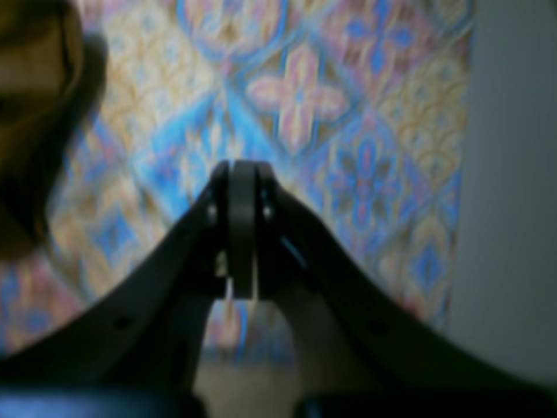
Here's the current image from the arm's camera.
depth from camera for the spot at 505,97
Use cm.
29.8 cm, roughly.
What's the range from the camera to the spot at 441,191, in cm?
It's about 27.8 cm away.
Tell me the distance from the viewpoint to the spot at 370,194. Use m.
Looks like 0.264 m.
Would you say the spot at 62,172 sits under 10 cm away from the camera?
No.
